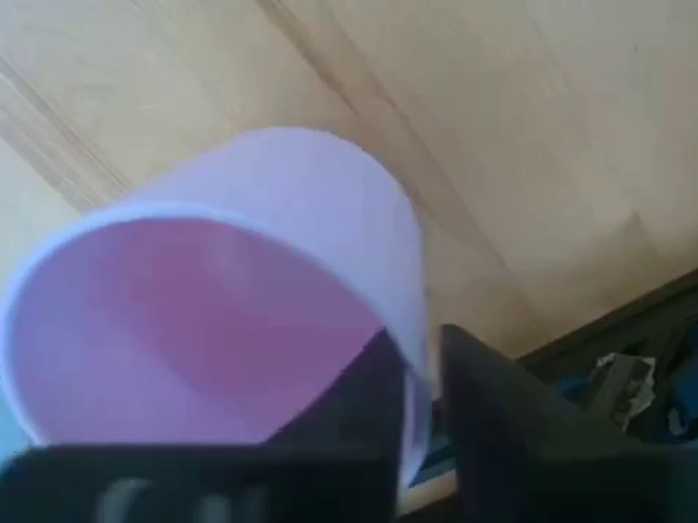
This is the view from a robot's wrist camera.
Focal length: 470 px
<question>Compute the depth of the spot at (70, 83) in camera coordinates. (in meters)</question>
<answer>0.156 m</answer>
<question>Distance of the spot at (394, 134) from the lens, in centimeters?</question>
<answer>14.6 cm</answer>
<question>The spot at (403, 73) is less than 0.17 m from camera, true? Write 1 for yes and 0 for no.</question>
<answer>1</answer>
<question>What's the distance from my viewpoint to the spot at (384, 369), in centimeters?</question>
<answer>7.6 cm</answer>
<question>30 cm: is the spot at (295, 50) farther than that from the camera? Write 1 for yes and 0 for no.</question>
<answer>0</answer>
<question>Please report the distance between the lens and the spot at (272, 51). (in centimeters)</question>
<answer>14.2 cm</answer>
